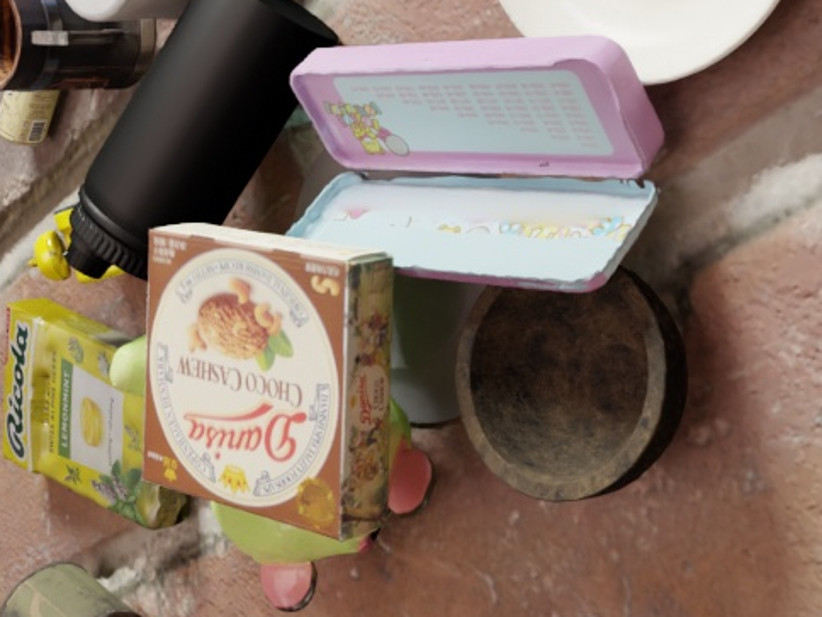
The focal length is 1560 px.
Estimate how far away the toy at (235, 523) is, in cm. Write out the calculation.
Endpoints: (124, 343), (311, 599)
Actual size: about 18.6 cm
Apparent size = sqrt((311 - 124)^2 + (599 - 343)^2) = 317 px
Depth = focal length * actual size / apparent size = 1560 * 18.6 / 317 = 91.5 cm
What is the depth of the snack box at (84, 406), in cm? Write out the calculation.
Endpoints: (13, 302), (176, 523)
Actual size: about 19.3 cm
Apparent size = sqrt((176 - 13)^2 + (523 - 302)^2) = 275 px
Depth = focal length * actual size / apparent size = 1560 * 19.3 / 275 = 109.5 cm
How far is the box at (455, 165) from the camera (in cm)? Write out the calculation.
Endpoints: (314, 129), (663, 129)
Actual size: about 17.7 cm
Apparent size = 663 - 314 = 349 px
Depth = focal length * actual size / apparent size = 1560 * 17.7 / 349 = 79.1 cm
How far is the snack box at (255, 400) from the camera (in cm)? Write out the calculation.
Endpoints: (273, 234), (273, 519)
Actual size: about 15.2 cm
Apparent size = 519 - 234 = 285 px
Depth = focal length * actual size / apparent size = 1560 * 15.2 / 285 = 83.2 cm
